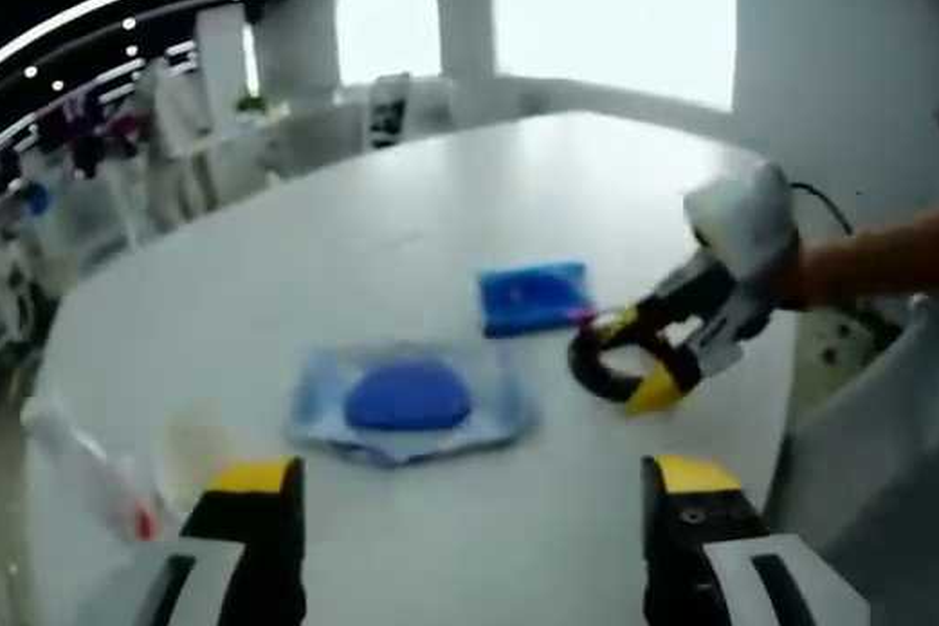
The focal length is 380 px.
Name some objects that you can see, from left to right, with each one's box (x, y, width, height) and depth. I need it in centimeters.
1. blue tissue packet: [287, 341, 250, 126], 30.9 cm
2. blue tissue packet: [478, 262, 117, 75], 41.9 cm

